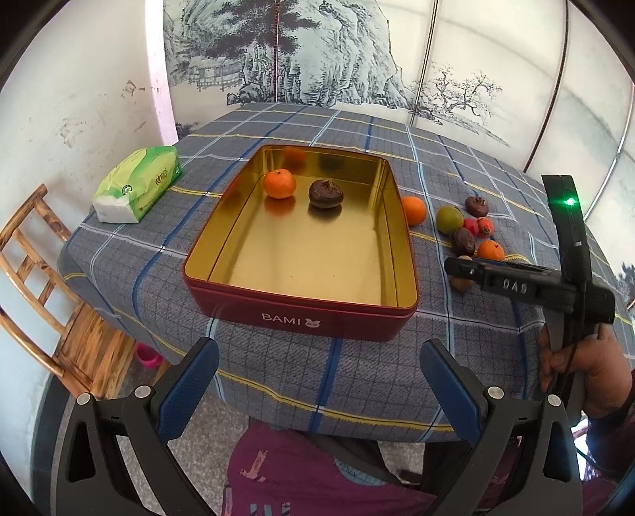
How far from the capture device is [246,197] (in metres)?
0.291

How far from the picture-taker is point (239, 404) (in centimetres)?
21.8

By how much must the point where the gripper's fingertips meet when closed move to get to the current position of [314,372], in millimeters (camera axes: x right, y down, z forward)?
(-3, 47, 49)

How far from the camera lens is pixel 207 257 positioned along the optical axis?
20.6 cm

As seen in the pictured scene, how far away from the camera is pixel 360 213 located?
0.977ft

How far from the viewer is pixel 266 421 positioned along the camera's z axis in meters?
0.211

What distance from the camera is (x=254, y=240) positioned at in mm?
254

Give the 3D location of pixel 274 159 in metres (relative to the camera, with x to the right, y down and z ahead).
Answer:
(-0.064, -0.156, 0.319)

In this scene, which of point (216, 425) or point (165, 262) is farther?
point (216, 425)

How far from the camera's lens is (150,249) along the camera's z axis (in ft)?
0.776

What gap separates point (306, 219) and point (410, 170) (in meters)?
0.247

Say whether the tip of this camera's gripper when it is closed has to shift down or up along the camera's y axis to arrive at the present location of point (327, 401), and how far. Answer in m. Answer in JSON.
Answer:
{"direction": "down", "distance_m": 0.074}

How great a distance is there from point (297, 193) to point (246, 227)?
0.088m

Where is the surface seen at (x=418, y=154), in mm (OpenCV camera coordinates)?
(217, -251, 460)

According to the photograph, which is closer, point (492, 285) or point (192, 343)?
point (492, 285)

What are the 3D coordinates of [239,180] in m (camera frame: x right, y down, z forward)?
(-0.090, -0.100, 0.252)

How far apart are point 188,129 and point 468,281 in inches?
45.32

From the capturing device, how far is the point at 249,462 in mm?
200

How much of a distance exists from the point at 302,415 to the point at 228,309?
0.372 feet

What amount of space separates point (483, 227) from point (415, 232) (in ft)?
0.350

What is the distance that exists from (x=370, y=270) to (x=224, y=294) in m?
0.143

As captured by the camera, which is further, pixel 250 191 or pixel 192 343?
pixel 250 191

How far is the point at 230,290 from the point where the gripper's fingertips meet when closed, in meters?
0.068

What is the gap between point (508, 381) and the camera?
165mm

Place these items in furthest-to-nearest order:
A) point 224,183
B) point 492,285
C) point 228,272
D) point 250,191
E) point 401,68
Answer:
point 401,68, point 224,183, point 250,191, point 228,272, point 492,285

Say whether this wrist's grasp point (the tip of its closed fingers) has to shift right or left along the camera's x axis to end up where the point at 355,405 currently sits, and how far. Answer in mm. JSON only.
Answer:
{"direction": "right", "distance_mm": 30}

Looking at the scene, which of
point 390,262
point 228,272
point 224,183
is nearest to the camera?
point 228,272
